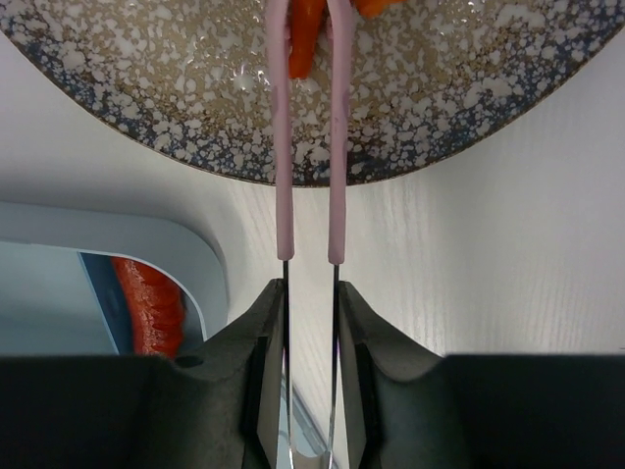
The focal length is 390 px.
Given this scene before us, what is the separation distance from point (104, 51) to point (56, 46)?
1.8cm

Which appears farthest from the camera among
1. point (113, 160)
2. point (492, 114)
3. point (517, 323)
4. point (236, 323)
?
point (517, 323)

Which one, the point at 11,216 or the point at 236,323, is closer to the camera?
the point at 236,323

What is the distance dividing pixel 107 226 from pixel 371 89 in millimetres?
148

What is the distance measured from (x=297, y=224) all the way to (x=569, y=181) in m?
0.13

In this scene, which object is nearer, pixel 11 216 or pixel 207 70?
pixel 207 70

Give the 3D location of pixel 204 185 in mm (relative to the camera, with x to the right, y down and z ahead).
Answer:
(-56, -25, 201)

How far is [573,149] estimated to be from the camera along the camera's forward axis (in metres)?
0.17

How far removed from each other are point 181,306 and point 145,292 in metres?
0.03

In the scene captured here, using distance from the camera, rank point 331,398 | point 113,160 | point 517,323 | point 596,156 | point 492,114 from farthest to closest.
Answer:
point 331,398 > point 517,323 > point 113,160 > point 596,156 > point 492,114

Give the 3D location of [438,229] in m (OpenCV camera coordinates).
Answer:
(0.064, -0.003, 0.197)

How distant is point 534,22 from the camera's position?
13.5 cm

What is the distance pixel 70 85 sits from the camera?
160 millimetres

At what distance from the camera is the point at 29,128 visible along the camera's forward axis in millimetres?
196

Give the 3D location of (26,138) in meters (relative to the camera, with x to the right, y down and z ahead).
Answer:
(-0.149, -0.050, 0.200)

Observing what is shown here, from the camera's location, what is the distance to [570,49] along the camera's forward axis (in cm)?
13.3

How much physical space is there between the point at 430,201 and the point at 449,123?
0.05 metres

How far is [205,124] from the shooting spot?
0.561ft

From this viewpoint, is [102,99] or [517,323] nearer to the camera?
[102,99]

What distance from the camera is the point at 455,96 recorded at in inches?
5.95

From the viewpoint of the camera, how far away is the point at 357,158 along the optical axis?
0.17 m

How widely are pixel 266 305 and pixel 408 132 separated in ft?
0.31

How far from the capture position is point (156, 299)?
211 mm
